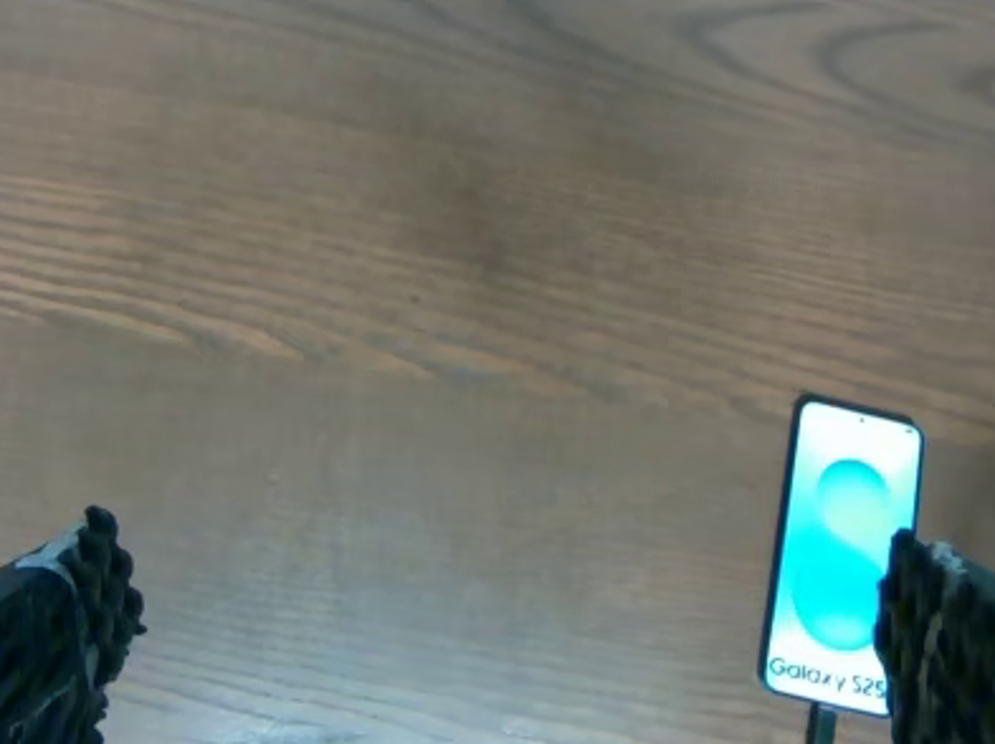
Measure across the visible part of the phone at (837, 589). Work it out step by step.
Physical size: about 15.8 cm
Edge pixels: (822, 702), (862, 409)
Size in the image = sqrt((862 - 822)^2 + (702 - 409)^2) = 296 px
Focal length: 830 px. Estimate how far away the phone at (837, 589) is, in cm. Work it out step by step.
Distance from the camera = focal length * physical size / size in the image = 830 * 15.8 / 296 = 44.3 cm
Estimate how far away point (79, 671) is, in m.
0.092
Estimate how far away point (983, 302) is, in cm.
50.6
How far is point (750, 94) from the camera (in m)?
0.528
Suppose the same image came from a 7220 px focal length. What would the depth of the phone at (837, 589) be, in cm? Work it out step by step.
Distance from the camera = focal length * physical size / size in the image = 7220 * 15.8 / 296 = 385.4 cm
